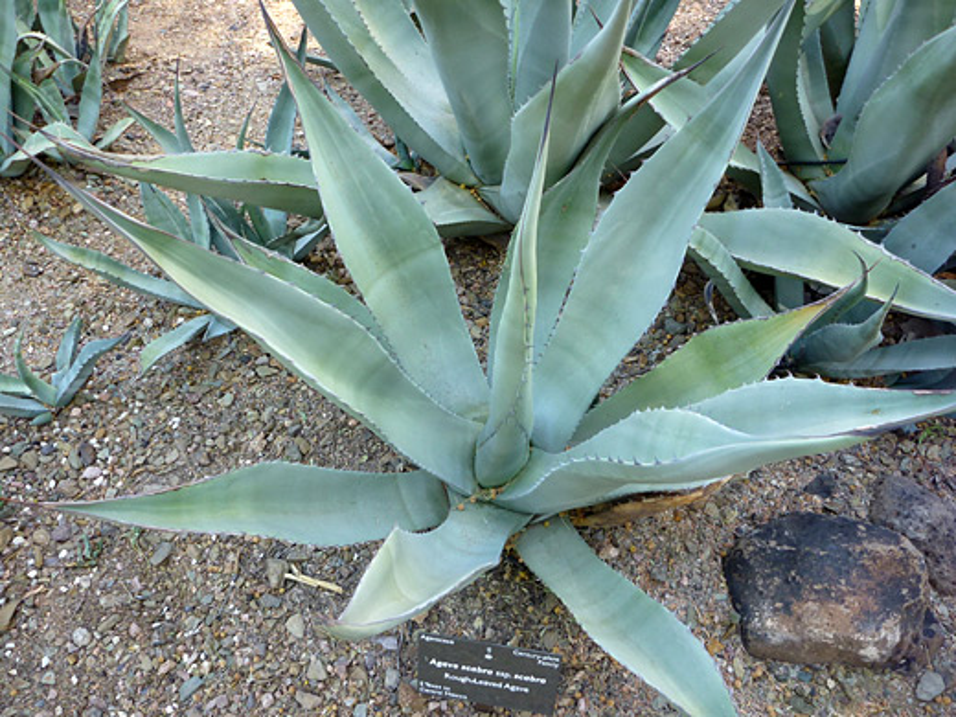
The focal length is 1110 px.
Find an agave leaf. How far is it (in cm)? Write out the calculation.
Pixel: (638, 243)
Edge pixels: (535, 442), (782, 15)
Apparent span = √((782 - 535)² + (442 - 15)²) = 493 px
Actual span ≈ 54.0 cm
Distance = focal length · actual span / apparent span = 1110 · 54.0 / 493 = 121.6 cm
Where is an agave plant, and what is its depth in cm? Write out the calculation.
Pixel: (199, 227)
Edge pixels: (140, 366), (302, 43)
Apparent span = √((302 - 140)² + (366 - 43)²) = 361 px
Actual span ≈ 51.8 cm
Distance = focal length · actual span / apparent span = 1110 · 51.8 / 361 = 159.3 cm
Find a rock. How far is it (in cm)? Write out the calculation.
Pixel: (828, 592)
Edge pixels: (725, 572), (925, 609)
Apparent span = √((925 - 725)² + (609 - 572)²) = 203 px
Actual span ≈ 24.0 cm
Distance = focal length · actual span / apparent span = 1110 · 24.0 / 203 = 131.2 cm
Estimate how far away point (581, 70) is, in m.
1.22
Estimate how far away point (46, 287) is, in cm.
171.0
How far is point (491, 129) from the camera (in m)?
1.46
